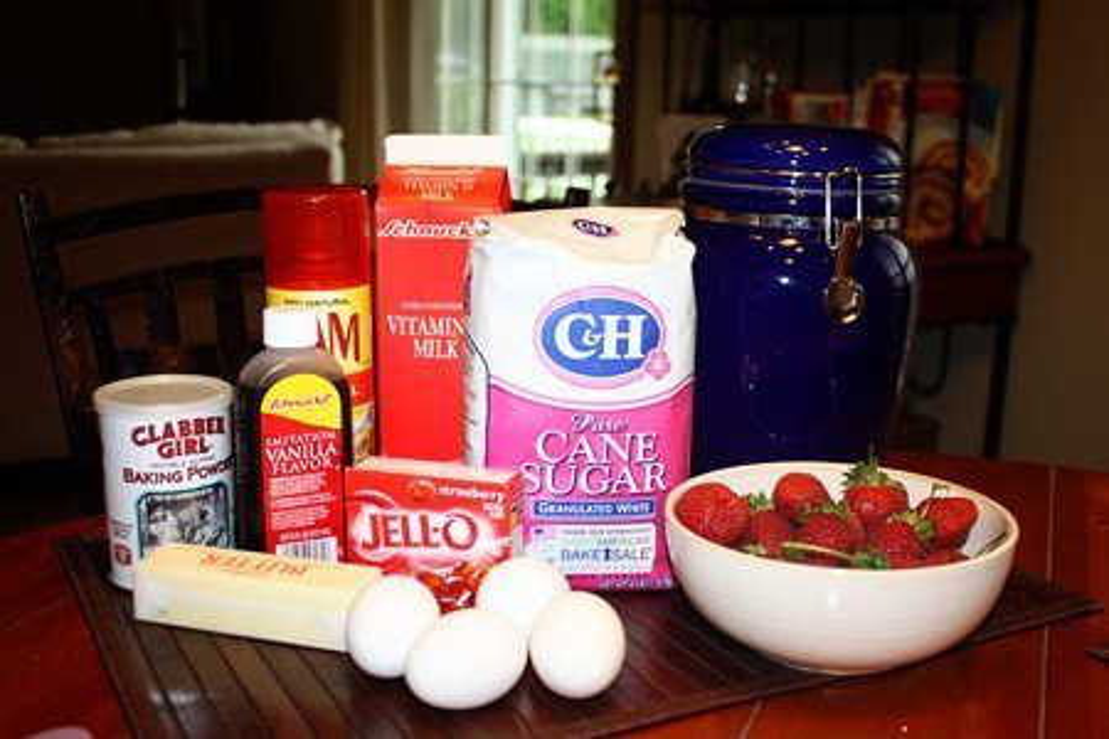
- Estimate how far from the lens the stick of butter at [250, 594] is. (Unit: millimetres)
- 1012 mm
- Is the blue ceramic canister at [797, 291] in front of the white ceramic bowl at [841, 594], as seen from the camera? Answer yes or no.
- no
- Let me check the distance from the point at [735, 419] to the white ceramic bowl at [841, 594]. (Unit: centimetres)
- 22 cm
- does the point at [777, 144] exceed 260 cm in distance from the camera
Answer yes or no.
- no
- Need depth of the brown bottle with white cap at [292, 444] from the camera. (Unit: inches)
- 42 in
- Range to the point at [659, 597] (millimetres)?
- 1084 mm
